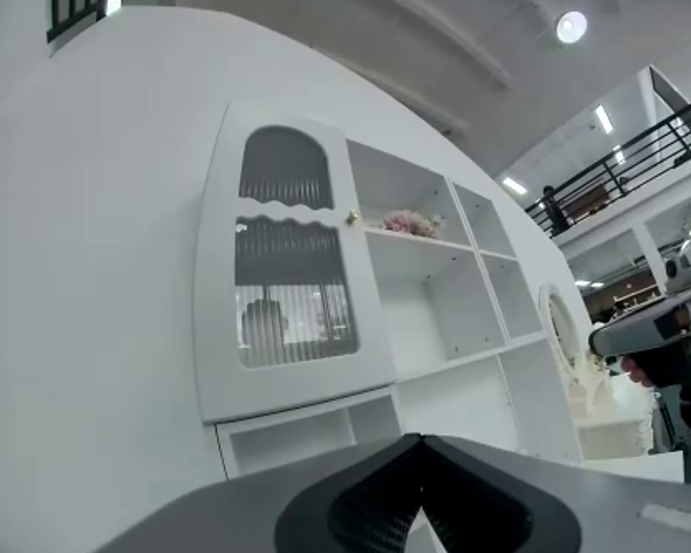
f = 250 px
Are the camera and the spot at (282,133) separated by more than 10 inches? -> Yes
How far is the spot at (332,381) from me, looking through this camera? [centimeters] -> ~34.9 centimeters
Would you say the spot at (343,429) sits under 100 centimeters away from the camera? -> Yes
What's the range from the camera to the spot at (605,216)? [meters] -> ~2.447 meters
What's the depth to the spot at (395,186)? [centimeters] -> ~84.8 centimeters
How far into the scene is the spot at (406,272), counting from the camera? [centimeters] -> ~75.9 centimeters
